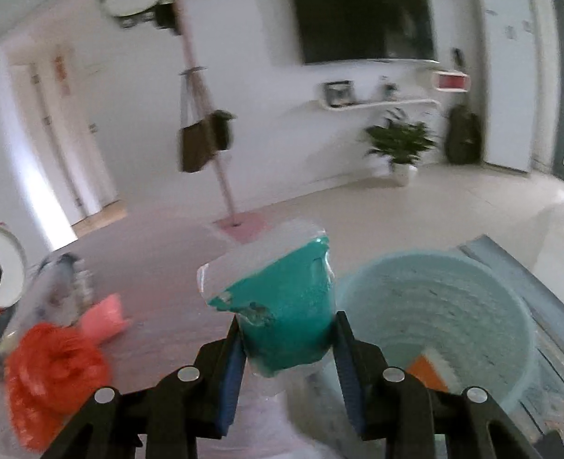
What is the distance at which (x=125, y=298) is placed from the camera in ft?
0.929

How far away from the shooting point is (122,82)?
4.435ft

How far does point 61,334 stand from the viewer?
18.1 centimetres

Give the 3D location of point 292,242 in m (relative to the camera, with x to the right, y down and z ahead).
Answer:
(0.003, 0.005, 0.097)

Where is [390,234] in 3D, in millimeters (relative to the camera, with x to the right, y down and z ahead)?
(588, 19, 1469)

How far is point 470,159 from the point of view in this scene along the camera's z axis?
2071mm

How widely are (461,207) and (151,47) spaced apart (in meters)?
2.126

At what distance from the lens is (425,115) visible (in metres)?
1.916

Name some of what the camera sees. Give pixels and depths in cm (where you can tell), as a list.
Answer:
- crumpled bag (52, 373)
- teal wrapper (288, 308): 9.7 cm
- orange-and-white scrap (429, 368): 36.4 cm

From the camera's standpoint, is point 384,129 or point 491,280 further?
point 384,129

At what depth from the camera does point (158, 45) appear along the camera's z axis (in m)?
1.297

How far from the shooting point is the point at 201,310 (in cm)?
24.8

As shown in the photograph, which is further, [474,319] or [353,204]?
[353,204]

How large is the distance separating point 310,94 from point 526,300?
1629 mm

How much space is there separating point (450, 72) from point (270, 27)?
136.5 centimetres

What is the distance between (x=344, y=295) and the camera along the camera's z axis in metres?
0.346

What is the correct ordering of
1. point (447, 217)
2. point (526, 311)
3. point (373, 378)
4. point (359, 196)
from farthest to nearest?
1. point (359, 196)
2. point (447, 217)
3. point (526, 311)
4. point (373, 378)

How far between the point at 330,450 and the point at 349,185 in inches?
76.44
